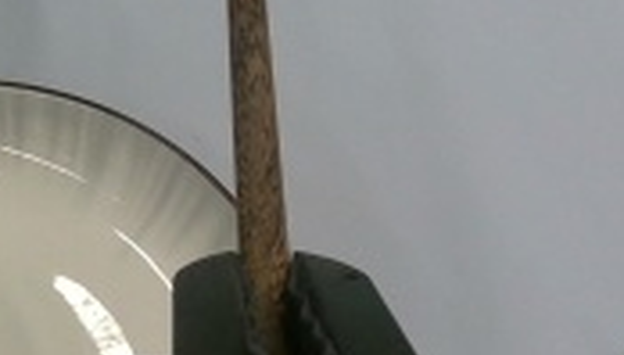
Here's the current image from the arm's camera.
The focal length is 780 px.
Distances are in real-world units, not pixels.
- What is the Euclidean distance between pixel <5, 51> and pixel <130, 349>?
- 12.5 cm
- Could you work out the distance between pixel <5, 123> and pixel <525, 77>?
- 18.7 cm
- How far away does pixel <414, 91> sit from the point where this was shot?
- 29.2 cm
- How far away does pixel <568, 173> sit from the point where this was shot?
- 28.5 cm
